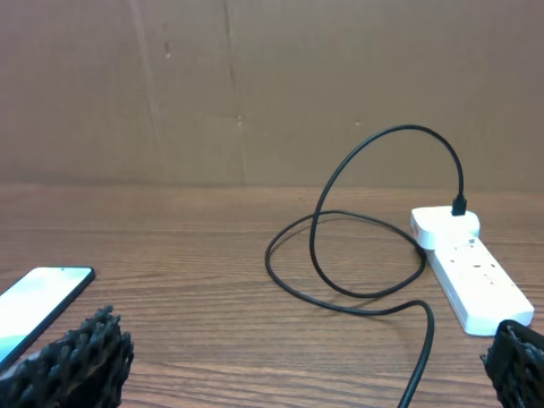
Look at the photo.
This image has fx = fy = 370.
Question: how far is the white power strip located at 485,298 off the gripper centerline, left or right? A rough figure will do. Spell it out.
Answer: Sixteen centimetres right.

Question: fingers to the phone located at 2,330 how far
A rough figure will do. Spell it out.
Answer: Thirty-eight centimetres.

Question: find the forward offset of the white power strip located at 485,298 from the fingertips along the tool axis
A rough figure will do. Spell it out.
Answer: Twenty centimetres.

